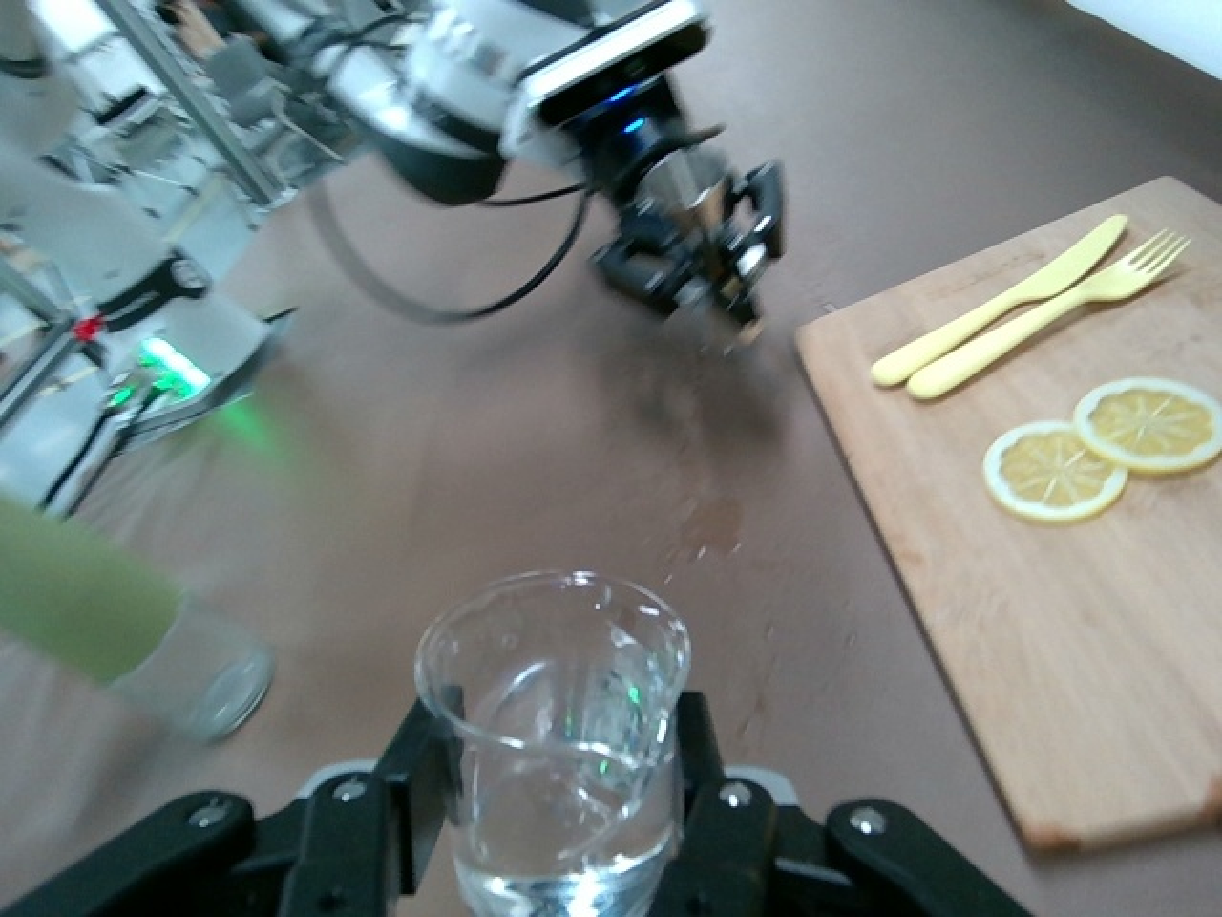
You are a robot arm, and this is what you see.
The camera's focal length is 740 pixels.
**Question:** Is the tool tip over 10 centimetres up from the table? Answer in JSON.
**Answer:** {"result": true}

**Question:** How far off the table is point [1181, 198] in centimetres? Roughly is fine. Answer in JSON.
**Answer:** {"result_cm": 2}

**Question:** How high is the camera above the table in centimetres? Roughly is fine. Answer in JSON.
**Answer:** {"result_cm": 33}

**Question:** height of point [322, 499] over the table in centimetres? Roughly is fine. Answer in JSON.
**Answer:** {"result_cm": 0}

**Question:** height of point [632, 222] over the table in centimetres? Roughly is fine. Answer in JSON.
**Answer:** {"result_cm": 15}

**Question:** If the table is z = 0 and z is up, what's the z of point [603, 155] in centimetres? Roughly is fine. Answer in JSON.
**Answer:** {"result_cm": 18}

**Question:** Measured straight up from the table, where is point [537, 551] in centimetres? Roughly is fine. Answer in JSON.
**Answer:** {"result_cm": 0}

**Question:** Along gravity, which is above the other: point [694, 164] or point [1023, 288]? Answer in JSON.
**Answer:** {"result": "point [694, 164]"}

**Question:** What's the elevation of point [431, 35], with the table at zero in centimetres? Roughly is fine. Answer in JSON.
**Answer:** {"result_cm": 25}

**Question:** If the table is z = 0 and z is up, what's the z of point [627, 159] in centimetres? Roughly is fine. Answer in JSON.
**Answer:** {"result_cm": 18}

